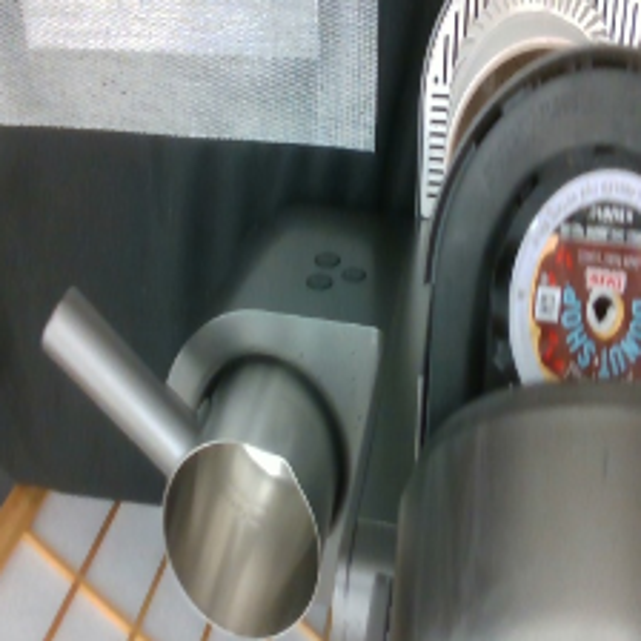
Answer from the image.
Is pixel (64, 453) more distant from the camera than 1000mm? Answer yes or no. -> no
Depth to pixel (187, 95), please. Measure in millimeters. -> 519mm.
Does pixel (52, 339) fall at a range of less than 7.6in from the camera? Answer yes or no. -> no
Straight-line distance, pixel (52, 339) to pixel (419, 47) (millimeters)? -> Looks like 261mm.
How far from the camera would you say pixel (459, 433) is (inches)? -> The camera is 6.7in from pixel (459, 433).
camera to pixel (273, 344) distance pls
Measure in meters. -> The depth is 0.406m.
